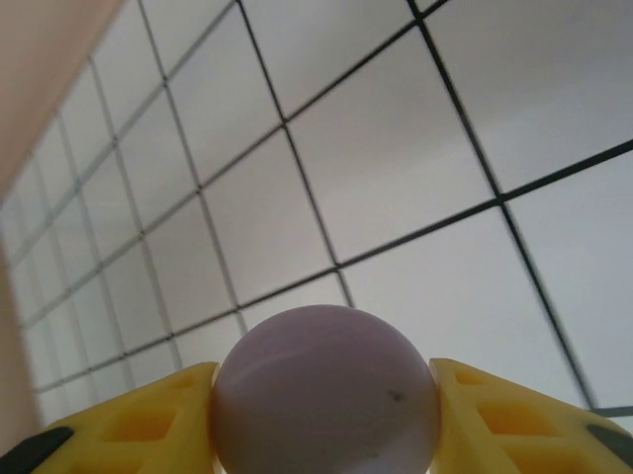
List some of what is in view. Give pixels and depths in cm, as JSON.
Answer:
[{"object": "lilac case", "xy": [325, 390], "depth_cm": 7.5}]

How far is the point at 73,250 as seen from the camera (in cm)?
46.8

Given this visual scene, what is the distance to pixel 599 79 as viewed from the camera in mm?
155

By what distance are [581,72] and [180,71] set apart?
0.908 feet

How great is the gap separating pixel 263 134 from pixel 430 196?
0.125 m

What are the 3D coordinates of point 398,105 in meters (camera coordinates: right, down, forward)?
(0.043, -0.072, 0.206)

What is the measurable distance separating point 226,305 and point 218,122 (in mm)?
140

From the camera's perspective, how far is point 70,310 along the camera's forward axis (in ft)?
1.599

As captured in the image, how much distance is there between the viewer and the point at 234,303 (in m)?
0.298

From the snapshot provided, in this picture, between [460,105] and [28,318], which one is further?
[28,318]

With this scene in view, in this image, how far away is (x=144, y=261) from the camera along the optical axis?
0.371m

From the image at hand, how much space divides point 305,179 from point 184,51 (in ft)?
0.528

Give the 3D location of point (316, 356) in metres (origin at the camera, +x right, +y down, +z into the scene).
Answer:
(0.000, 0.023, 0.076)

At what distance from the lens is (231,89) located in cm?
28.1

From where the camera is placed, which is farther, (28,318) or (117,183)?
(28,318)

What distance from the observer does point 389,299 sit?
0.720ft

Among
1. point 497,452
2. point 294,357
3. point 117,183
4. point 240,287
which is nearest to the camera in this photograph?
point 497,452

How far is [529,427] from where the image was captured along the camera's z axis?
2.76 inches
